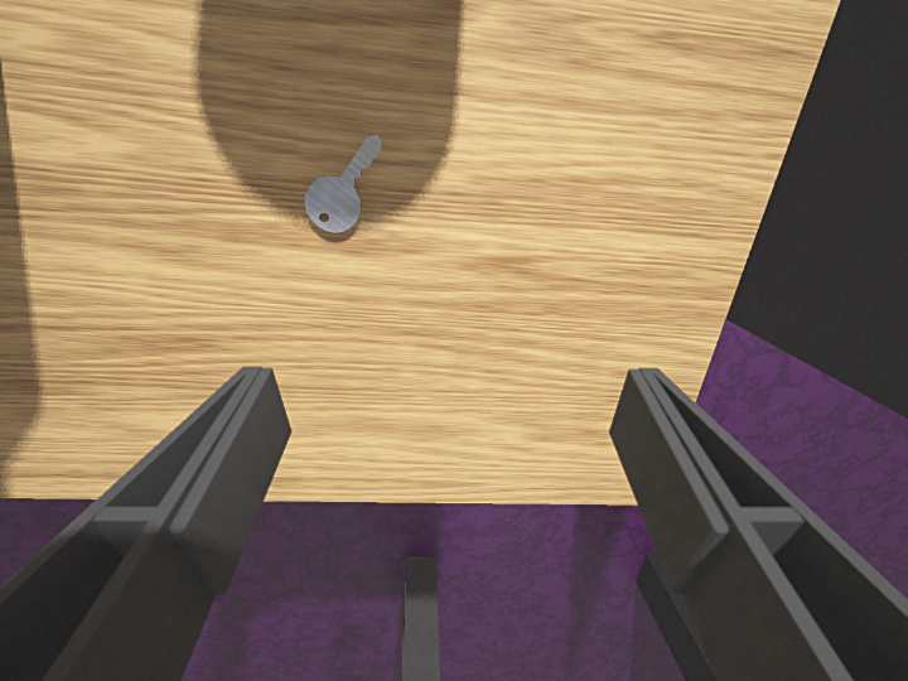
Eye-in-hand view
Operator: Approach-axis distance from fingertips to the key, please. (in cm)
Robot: approx. 11.4 cm
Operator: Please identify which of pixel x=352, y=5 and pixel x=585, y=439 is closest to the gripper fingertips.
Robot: pixel x=352, y=5
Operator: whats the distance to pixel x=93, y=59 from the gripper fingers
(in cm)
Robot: approx. 18.3 cm
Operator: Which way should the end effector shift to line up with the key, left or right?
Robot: left
